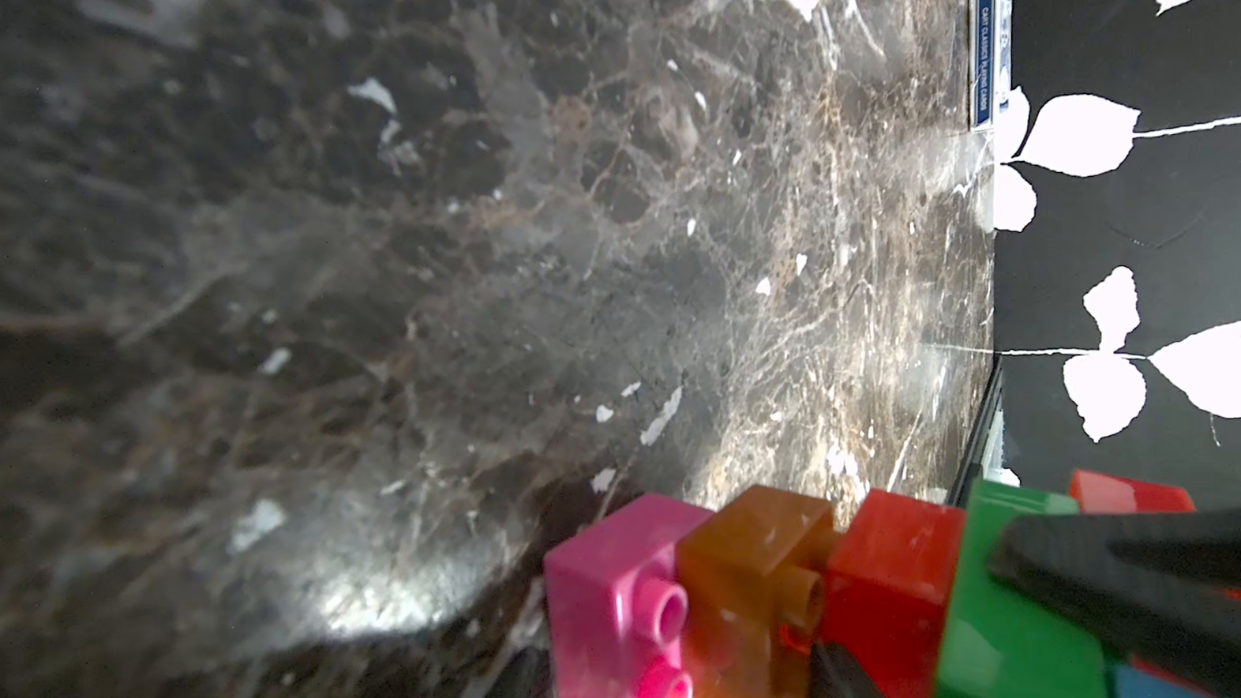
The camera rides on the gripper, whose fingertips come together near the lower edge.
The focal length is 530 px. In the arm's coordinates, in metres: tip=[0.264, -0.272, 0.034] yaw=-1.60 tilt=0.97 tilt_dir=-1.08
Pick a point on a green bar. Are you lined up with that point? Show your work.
Green bar: at (1017, 662)
Where the gripper would land if it went straight down: (670, 666)
Error right in the image: about 0.010 m
Error up in the image: about 0.014 m
Image right, in the arm's axes = (cos(yaw), sin(yaw)) = (cos(-1.60), sin(-1.60)) = (-0.029, -1.000)
Image up, in the arm's axes = (-sin(yaw), cos(yaw)) = (1.000, -0.029)
Move = error right * image right + error up * image up = 0.010 * (-0.029, -1.000) + 0.014 * (1.000, -0.029) = (0.014, -0.010) m
Target = tip + move = (0.264, -0.272) + (0.014, -0.010) = (0.278, -0.282) m
Length of the move = sqrt(0.014^2 + (-0.010)^2) = 0.017 m
Lined up (within 0.02 m)? 0.017 < 0.02, so yes
